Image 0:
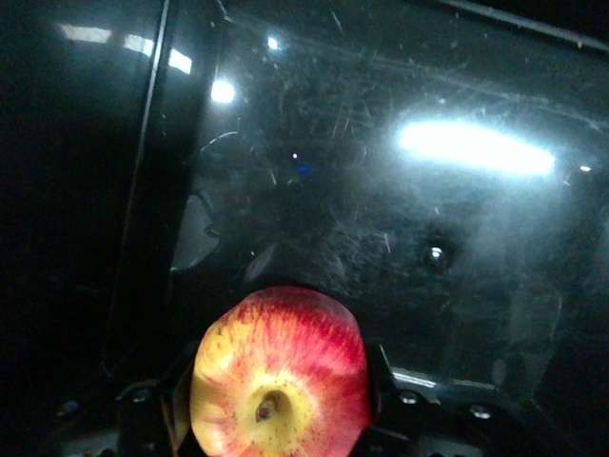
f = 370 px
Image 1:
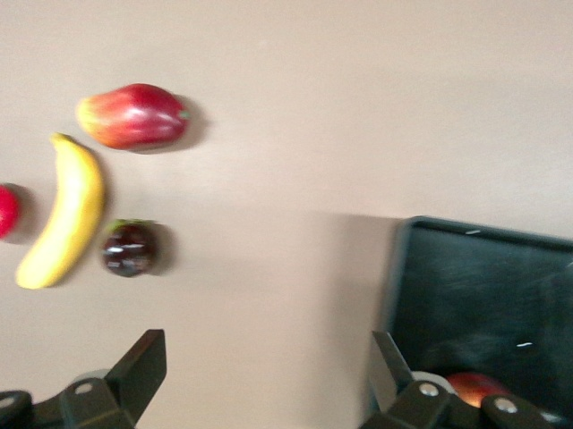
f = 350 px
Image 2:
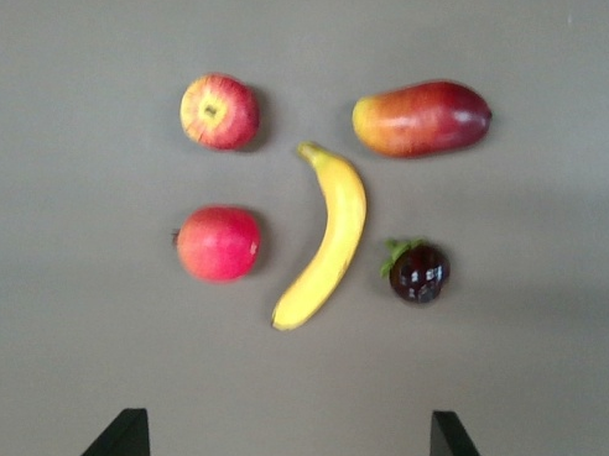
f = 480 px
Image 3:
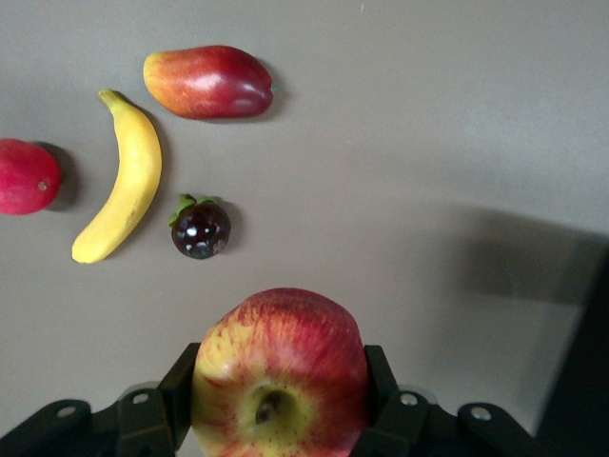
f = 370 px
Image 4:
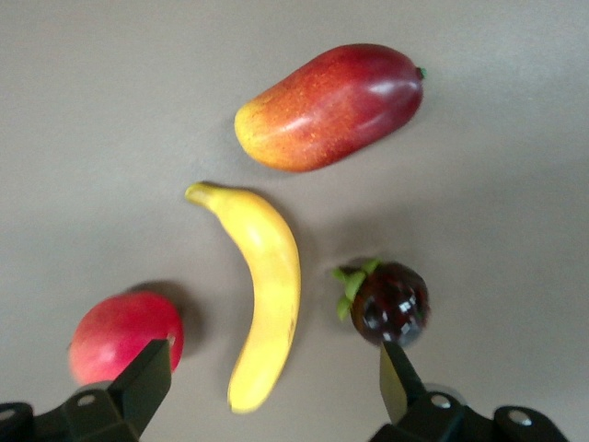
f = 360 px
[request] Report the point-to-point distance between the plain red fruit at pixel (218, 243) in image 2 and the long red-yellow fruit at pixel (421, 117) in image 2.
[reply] They're about 0.214 meters apart.
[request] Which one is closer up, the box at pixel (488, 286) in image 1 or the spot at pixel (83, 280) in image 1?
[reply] The box at pixel (488, 286) in image 1 is in front.
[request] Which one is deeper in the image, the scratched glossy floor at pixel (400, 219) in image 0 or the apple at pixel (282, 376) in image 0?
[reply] The scratched glossy floor is farther.
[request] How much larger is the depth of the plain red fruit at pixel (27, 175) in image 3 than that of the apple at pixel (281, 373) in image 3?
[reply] Something like 0.228 meters.
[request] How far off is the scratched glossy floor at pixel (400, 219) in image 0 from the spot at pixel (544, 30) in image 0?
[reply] Around 0.100 meters.
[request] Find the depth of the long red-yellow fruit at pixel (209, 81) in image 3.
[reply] Approximately 0.316 meters.
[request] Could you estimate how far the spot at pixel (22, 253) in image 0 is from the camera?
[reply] The camera is 0.120 meters from the spot at pixel (22, 253) in image 0.
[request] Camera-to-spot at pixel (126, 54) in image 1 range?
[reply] Maybe 0.396 meters.
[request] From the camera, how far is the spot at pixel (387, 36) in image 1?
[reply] About 0.352 meters.
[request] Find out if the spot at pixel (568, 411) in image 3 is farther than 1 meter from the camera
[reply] No
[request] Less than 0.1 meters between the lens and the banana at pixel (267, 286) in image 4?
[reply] No
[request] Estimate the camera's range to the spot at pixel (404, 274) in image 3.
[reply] Estimated at 0.419 meters.
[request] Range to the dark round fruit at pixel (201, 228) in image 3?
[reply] Depth: 0.363 meters.
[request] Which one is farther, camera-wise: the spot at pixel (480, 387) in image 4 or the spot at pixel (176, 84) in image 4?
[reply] That would be the spot at pixel (480, 387) in image 4.
